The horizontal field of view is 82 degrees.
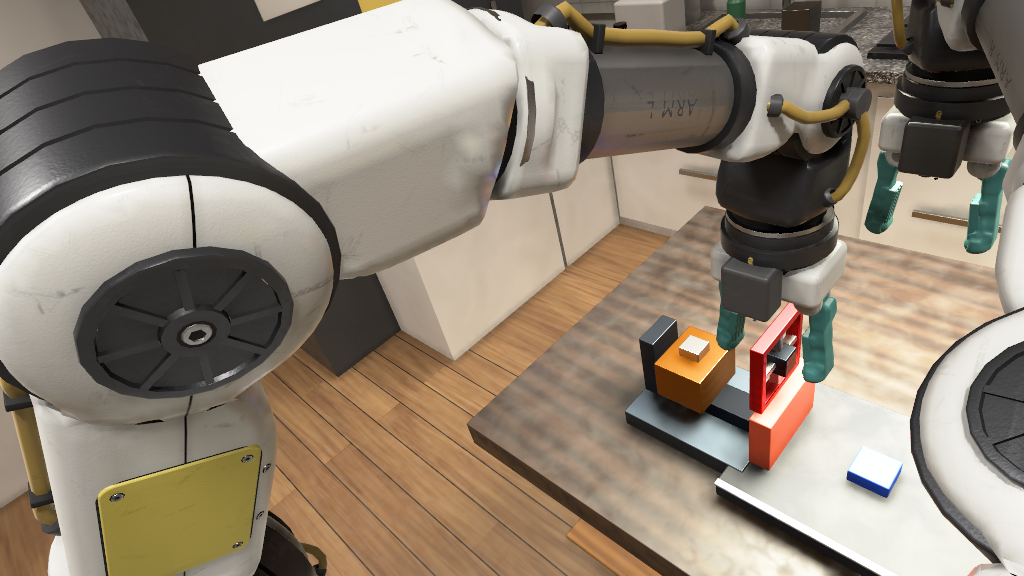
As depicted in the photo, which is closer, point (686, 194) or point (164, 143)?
point (164, 143)

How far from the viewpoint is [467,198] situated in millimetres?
199

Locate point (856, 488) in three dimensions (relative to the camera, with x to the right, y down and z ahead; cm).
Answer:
(40.1, 23.3, 69.1)

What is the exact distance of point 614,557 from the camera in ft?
5.835

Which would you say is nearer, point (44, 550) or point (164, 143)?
point (164, 143)

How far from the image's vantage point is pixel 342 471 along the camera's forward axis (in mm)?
2311

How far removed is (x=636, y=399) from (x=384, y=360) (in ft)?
6.848

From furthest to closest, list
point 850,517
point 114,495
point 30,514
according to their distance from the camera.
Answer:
point 30,514, point 850,517, point 114,495

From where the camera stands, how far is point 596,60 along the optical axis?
0.226m

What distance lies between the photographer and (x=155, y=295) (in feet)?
0.469

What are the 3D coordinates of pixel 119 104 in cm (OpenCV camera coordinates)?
(-9.6, -4.5, 14.5)

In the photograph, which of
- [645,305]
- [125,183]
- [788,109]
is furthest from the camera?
[645,305]

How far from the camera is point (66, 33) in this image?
227.9cm

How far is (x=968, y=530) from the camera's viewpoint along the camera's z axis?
0.175 m

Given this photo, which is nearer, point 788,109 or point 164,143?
point 164,143

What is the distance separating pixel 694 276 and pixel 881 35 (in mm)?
1711

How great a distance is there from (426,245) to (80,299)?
3.88 inches

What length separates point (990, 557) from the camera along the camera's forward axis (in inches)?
6.81

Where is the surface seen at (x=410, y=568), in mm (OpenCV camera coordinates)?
(-328, 908, 1920)

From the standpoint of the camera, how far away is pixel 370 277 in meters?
2.735

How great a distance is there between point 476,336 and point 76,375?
102.03 inches

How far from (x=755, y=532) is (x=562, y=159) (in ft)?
2.140

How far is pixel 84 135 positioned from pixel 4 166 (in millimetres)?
19
